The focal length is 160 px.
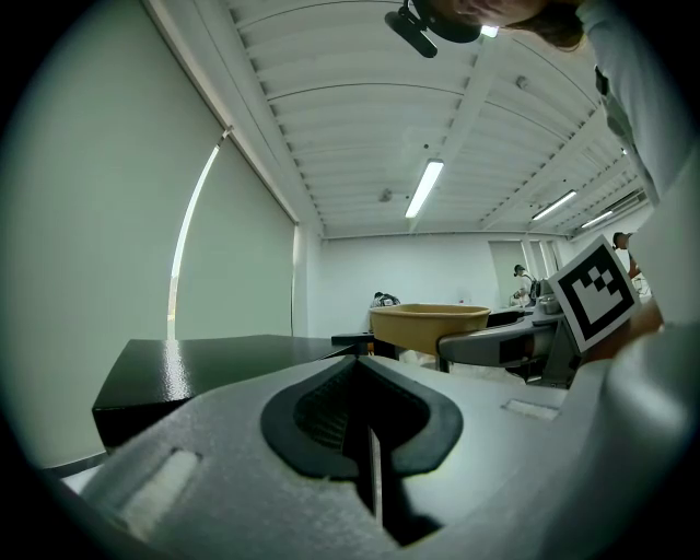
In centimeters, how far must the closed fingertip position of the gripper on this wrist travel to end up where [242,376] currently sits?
11.9

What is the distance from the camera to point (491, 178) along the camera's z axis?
6.256 ft

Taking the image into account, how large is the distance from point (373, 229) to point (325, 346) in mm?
3354

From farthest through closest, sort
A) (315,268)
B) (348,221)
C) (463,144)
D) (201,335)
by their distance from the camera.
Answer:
(348,221) > (315,268) > (463,144) > (201,335)

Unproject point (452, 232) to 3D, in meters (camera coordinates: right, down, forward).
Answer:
(2.337, -1.042, 3.426)

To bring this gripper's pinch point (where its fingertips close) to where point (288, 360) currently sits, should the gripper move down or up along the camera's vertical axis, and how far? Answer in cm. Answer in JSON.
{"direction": "down", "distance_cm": 5.5}

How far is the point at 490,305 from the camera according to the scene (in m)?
3.023

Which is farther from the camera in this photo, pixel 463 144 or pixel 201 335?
pixel 463 144

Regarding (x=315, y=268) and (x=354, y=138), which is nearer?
(x=354, y=138)

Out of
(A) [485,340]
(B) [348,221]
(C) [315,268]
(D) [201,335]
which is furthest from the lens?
(B) [348,221]

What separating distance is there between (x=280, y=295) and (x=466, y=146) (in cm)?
300.9

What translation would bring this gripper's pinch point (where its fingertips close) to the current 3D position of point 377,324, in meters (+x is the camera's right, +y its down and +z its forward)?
(0.031, 0.017, 0.129)

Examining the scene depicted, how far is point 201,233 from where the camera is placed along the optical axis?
2.818 ft

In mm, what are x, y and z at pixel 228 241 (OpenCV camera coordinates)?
(-982, -287, 1120)

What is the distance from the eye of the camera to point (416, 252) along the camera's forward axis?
3.360 meters

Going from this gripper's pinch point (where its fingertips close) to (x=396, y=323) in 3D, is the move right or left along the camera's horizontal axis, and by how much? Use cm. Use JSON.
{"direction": "right", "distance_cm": 4.9}

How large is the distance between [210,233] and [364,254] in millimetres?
2768

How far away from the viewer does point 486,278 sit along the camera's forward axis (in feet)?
10.365

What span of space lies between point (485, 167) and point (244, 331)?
3.560 meters

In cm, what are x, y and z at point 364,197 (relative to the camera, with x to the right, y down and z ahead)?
(21.4, -130.3, 253.3)

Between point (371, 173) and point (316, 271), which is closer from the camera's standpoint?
point (371, 173)

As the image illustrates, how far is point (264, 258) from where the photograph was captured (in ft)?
5.469

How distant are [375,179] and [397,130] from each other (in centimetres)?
79.4

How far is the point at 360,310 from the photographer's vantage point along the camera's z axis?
10.294ft

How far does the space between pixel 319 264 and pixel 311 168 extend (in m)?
1.754

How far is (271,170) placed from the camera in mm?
1495

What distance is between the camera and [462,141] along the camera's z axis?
4.076 feet
